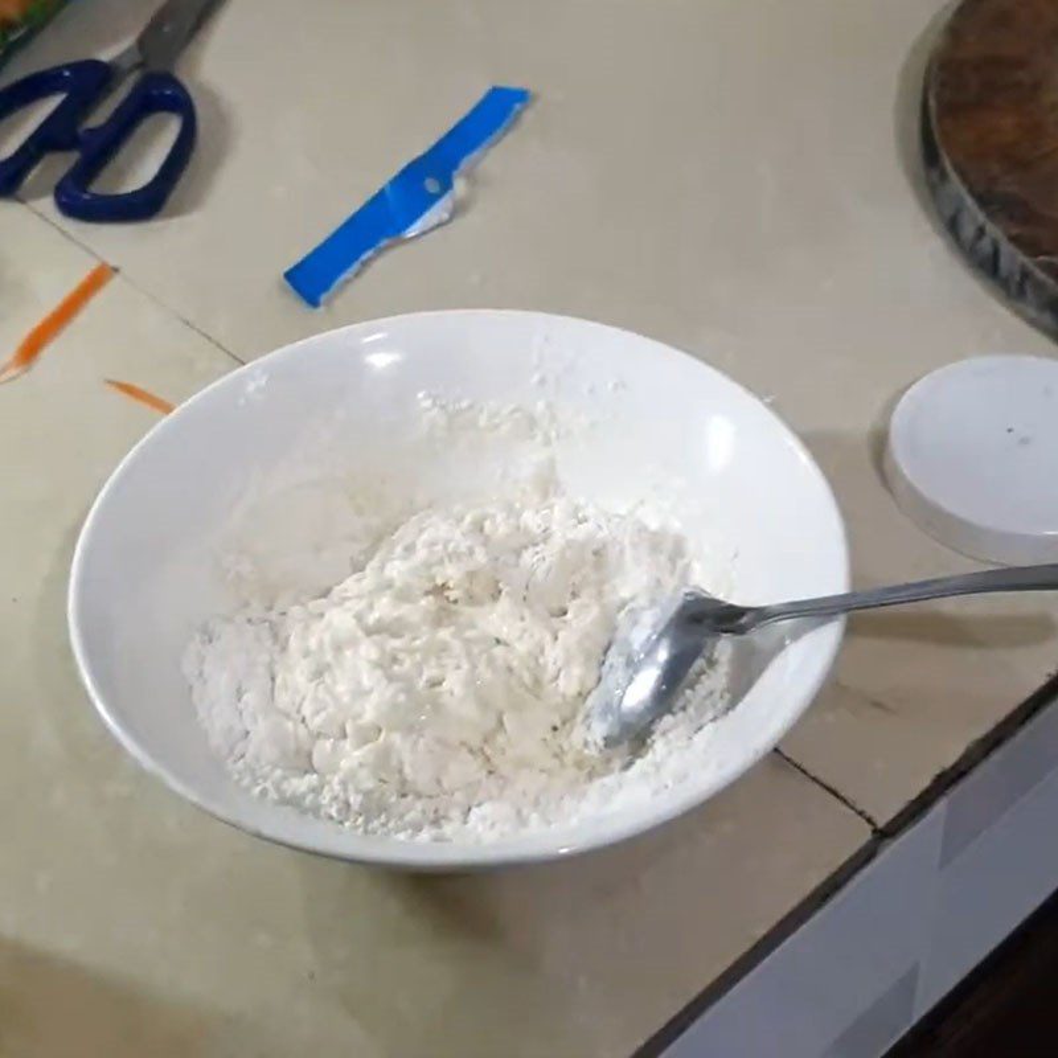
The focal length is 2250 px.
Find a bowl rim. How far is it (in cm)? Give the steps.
Pixel: (442, 848)
Endpoints: (77, 657), (839, 647)
Span in pixels = sqrt((839 - 77)**2 + (657 - 647)**2) = 762 px
True span ~ 17.1 cm
Depth = focal length * true span / span in pixels = 2250 * 17.1 / 762 = 50.5 cm
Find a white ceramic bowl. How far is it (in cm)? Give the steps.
Pixel: (376, 406)
Endpoints: (74, 581), (825, 486)
Span in pixels = sqrt((825 - 74)**2 + (581 - 486)**2) = 757 px
True span ~ 19.7 cm
Depth = focal length * true span / span in pixels = 2250 * 19.7 / 757 = 58.6 cm
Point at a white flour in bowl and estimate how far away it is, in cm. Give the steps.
Pixel: (455, 664)
Endpoints: (213, 747), (701, 577)
Span in pixels = sqrt((701 - 213)**2 + (747 - 577)**2) = 517 px
True span ~ 12.8 cm
Depth = focal length * true span / span in pixels = 2250 * 12.8 / 517 = 55.7 cm
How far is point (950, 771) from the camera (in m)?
0.564
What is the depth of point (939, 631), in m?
0.588
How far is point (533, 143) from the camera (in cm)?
73.6
